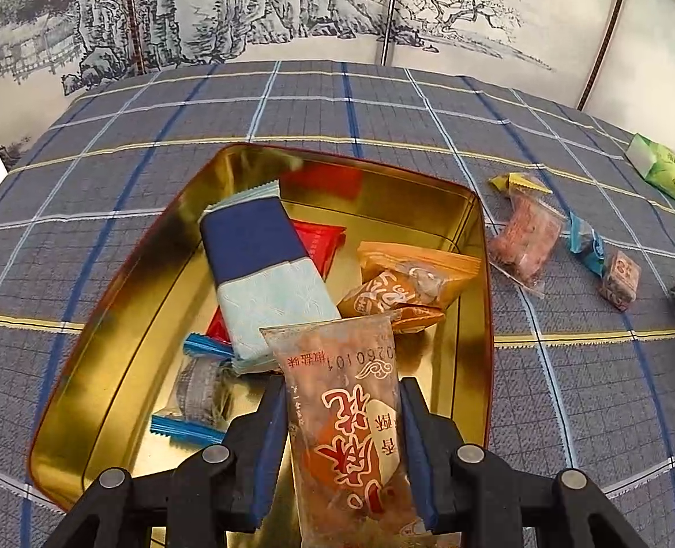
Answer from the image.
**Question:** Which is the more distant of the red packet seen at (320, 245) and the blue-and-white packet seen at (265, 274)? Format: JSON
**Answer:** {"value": "red packet"}

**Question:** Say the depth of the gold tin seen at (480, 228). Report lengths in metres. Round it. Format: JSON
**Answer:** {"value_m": 0.19}

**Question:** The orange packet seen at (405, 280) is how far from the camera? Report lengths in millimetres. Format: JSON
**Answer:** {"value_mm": 175}

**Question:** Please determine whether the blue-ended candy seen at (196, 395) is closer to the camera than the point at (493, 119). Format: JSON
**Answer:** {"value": true}

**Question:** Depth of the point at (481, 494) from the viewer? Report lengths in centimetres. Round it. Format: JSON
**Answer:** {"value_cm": 6}

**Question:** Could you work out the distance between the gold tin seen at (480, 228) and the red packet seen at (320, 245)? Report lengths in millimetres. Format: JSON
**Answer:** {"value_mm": 96}

